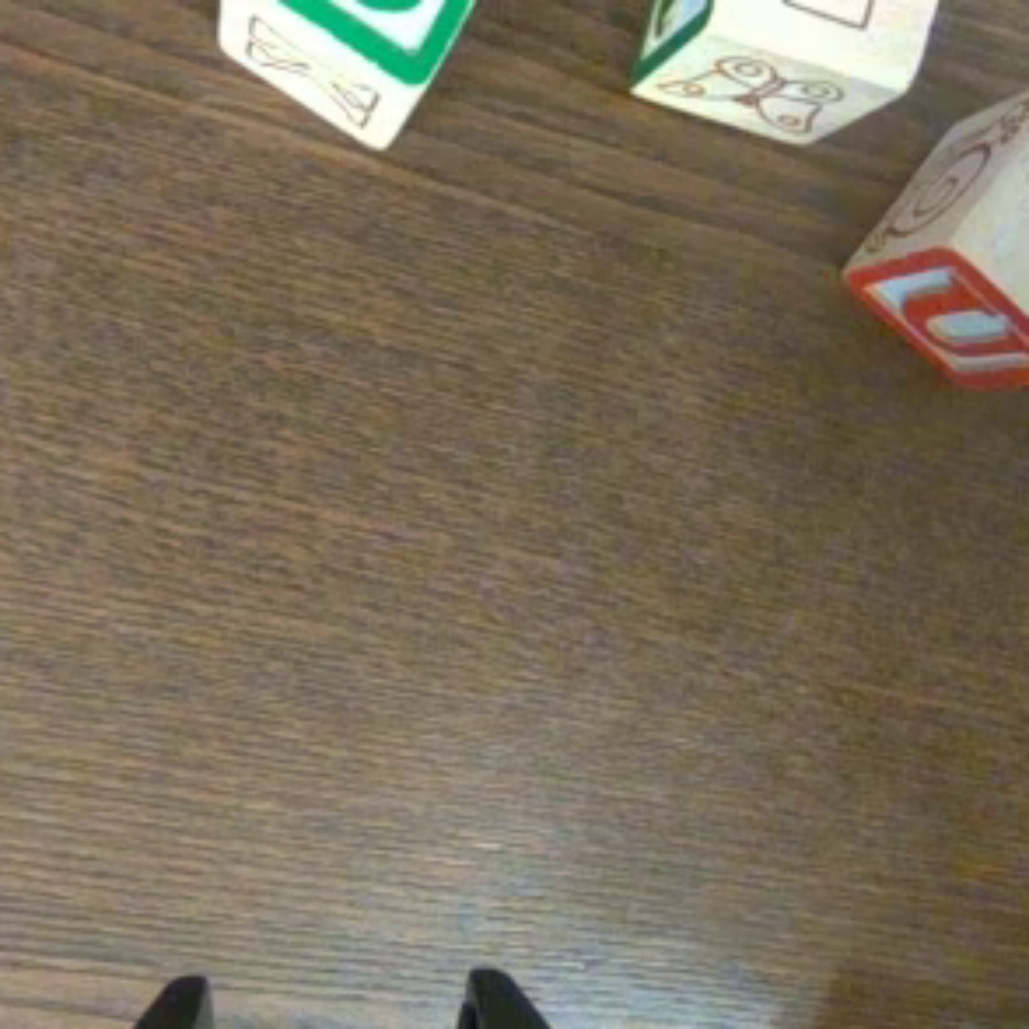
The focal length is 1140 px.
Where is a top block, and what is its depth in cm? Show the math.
Position in the image: (778, 68)
Edges: (635, 71), (915, 71)
Size in the image = 915 − 635 = 280 px
Actual size ≈ 3.9 cm
Depth = focal length × actual size ÷ size in the image = 1140 × 3.9 ÷ 280 = 15.9 cm
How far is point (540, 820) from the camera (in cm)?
19.6
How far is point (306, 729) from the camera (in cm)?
18.8
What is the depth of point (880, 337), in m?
0.190
